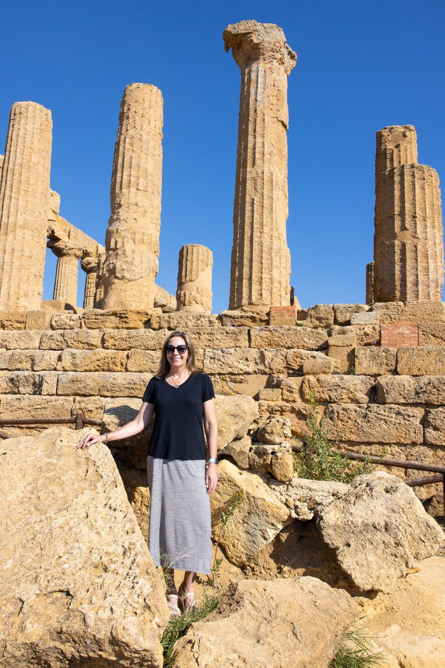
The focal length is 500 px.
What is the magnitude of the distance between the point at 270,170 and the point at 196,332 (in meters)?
3.72

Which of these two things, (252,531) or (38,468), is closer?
(38,468)

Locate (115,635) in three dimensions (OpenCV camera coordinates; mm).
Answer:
(-463, 1303, 2162)

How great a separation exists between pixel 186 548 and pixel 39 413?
16.3ft

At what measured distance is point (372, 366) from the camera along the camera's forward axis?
667 cm

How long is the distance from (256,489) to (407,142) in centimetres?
922

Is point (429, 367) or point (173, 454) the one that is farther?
point (429, 367)

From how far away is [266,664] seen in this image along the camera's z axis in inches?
93.5

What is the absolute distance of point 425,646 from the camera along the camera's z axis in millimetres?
3053

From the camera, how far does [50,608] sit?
229cm

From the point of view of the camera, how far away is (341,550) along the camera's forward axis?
354cm

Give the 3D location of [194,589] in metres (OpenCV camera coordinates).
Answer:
(-0.20, 1.90, 3.72)

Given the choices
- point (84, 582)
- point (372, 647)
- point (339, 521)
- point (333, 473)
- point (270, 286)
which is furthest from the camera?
point (270, 286)

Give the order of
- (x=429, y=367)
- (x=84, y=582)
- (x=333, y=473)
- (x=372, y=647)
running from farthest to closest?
(x=429, y=367)
(x=333, y=473)
(x=372, y=647)
(x=84, y=582)

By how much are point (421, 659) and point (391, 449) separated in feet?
10.7

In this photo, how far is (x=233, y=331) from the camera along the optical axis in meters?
7.59

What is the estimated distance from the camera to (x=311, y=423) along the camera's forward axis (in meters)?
6.07

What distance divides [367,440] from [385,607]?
8.91 feet

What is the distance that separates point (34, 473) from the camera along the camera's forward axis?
321 centimetres

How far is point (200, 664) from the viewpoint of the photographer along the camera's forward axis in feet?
7.91

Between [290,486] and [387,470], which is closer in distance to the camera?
[290,486]

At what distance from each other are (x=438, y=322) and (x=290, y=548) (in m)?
4.53

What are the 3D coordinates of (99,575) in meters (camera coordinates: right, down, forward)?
(-0.60, 1.18, 2.44)
